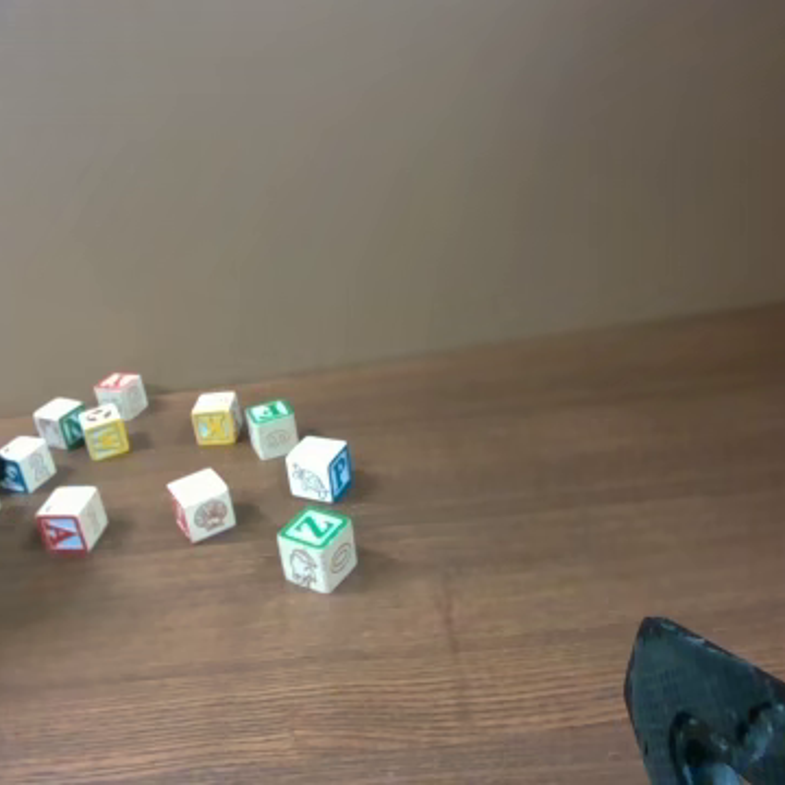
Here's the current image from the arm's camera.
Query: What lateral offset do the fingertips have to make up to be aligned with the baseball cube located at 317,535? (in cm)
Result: right by 1.4 centimetres
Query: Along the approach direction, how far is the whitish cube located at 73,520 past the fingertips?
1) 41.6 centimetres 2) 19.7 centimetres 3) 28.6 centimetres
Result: 3
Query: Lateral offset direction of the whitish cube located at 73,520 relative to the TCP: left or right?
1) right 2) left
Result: 2
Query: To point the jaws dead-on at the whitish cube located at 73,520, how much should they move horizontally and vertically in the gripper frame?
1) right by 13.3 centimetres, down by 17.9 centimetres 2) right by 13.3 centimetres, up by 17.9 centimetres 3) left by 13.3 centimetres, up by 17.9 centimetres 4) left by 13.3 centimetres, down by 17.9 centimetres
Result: 4
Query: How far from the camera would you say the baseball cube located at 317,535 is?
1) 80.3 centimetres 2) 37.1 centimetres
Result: 2
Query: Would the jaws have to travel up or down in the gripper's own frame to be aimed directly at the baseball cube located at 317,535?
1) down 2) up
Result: 1
